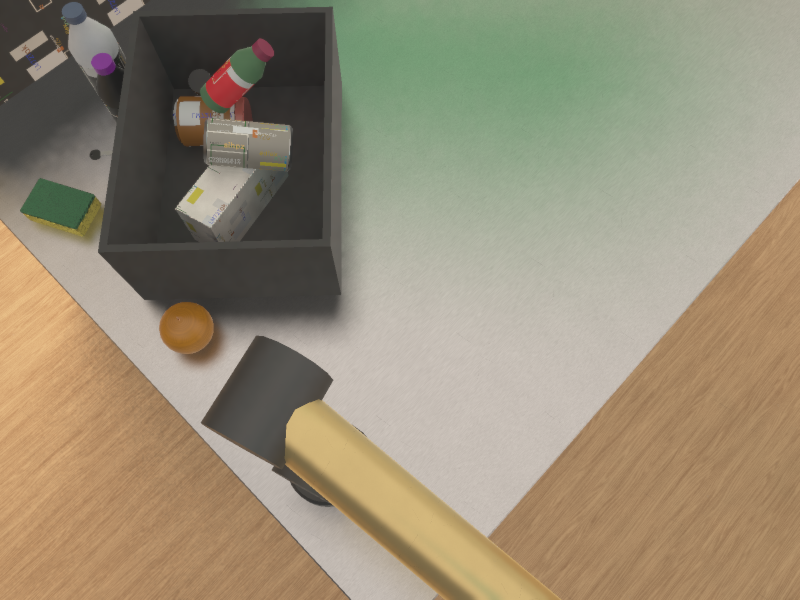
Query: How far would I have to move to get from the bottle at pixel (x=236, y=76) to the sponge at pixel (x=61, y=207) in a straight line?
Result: My estimate is 34.8 centimetres.
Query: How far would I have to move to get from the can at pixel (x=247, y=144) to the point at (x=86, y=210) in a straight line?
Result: My estimate is 30.7 centimetres.
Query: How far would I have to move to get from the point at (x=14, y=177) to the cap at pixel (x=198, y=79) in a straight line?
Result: My estimate is 34.9 centimetres.
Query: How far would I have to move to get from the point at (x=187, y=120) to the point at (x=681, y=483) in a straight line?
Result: My estimate is 142.7 centimetres.
